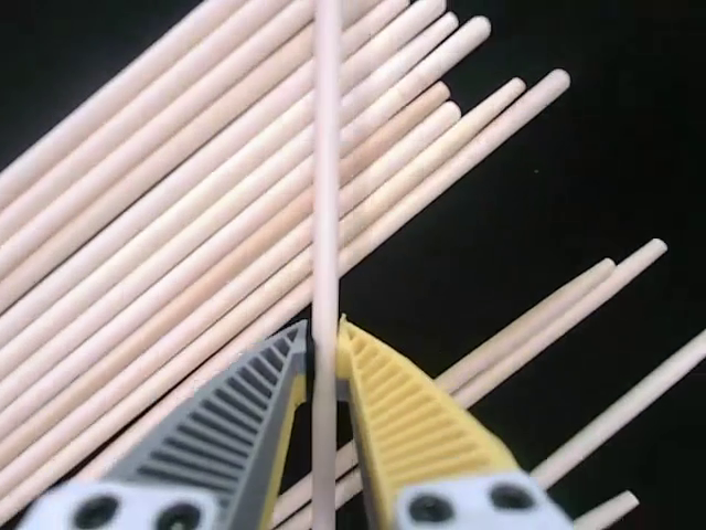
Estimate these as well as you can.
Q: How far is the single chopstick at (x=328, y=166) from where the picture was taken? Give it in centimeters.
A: 11.8 centimeters
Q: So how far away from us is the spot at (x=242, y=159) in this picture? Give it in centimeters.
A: 12.0 centimeters
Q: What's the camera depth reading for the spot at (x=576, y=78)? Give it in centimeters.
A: 12.6 centimeters
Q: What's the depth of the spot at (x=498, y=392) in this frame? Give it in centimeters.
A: 13.7 centimeters
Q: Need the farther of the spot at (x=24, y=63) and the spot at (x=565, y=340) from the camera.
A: the spot at (x=565, y=340)
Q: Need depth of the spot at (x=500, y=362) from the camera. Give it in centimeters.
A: 13.4 centimeters
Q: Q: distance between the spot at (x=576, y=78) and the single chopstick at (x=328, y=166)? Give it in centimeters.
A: 6.6 centimeters
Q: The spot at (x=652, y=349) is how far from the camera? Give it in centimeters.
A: 13.9 centimeters
